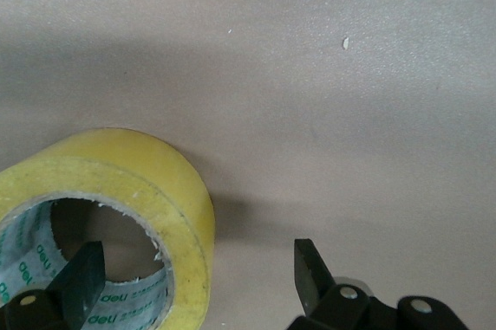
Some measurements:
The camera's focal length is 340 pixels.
Is the grey printed core seen at (131, 303) further left than the gripper is?
yes
